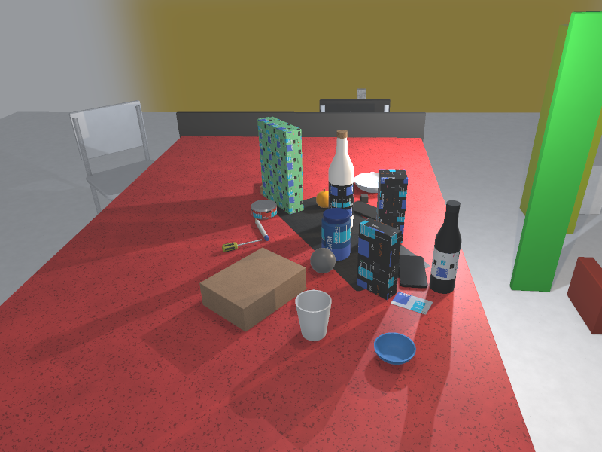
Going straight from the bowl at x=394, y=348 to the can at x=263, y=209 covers 0.7 metres.
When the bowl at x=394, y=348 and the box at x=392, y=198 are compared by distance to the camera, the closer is the bowl.
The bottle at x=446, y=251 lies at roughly 1.1 metres from the camera.
